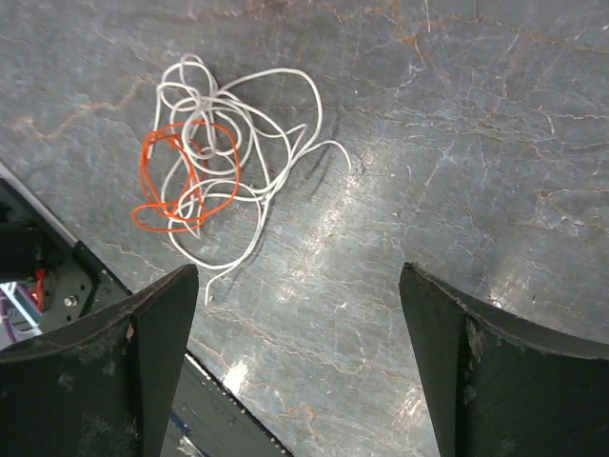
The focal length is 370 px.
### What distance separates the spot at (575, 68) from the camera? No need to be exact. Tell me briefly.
In this image, the depth of the spot at (575, 68) is roughly 20 centimeters.

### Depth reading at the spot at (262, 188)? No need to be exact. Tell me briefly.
The depth of the spot at (262, 188) is 29 centimeters.

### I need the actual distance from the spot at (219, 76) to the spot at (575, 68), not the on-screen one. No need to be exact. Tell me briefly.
As the crow flies, the spot at (219, 76) to the spot at (575, 68) is 24 centimeters.

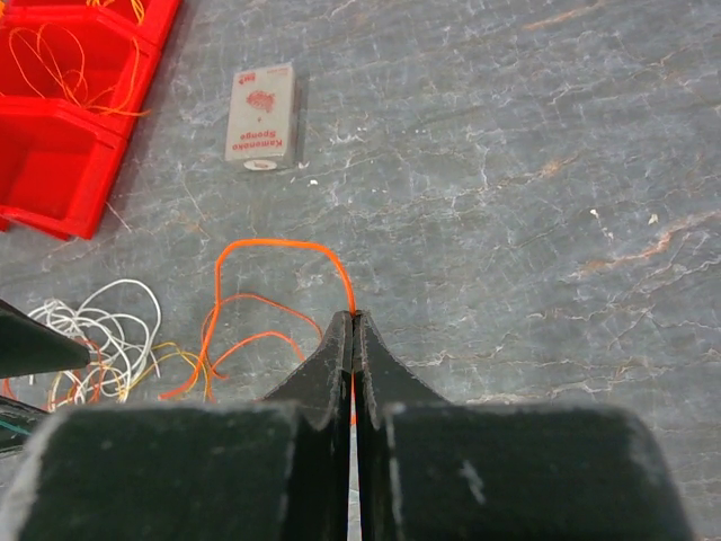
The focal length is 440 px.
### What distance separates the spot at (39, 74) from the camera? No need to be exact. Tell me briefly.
In this image, the depth of the spot at (39, 74) is roughly 54 centimeters.

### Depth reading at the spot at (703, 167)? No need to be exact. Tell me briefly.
The depth of the spot at (703, 167) is 38 centimeters.

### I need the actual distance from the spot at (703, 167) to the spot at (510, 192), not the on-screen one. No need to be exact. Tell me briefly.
As the crow flies, the spot at (703, 167) to the spot at (510, 192) is 17 centimeters.

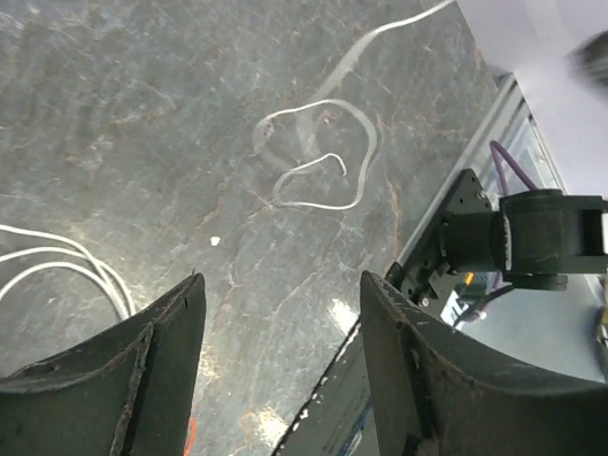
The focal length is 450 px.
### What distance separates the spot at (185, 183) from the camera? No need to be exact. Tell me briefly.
In this image, the depth of the spot at (185, 183) is roughly 31 centimeters.

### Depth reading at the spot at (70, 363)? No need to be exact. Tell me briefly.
The depth of the spot at (70, 363) is 8 centimeters.

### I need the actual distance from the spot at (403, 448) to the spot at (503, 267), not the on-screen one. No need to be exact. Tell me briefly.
As the crow flies, the spot at (403, 448) to the spot at (503, 267) is 36 centimeters.

